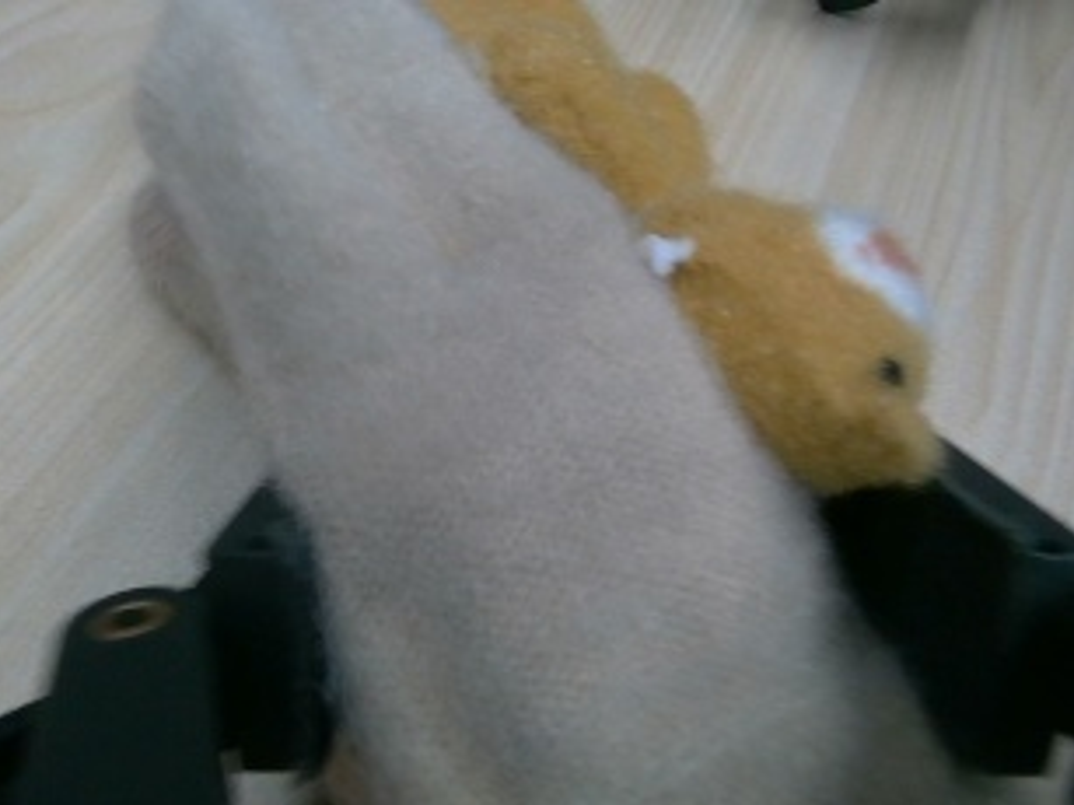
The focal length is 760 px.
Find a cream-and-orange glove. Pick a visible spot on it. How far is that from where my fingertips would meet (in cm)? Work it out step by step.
Where the fingertips would meet: at (610, 470), depth ≈ 11.4 cm
Cream-and-orange glove: at (540, 456), depth ≈ 7.3 cm
Forward = object depth − fingertip depth = 7.3 − 11.4 = -4.1 cm
Right of the fingertips ≈ -1.0 cm
Down from the fingertips ≈ -0.4 cm
Distance = √(forward² + right² + down²) = √((-4.1)² + (-1.0)² + (-0.4)²) = 4.2 cm
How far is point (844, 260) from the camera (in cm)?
8.0
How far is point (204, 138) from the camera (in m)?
0.093
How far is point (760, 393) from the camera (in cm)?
7.7
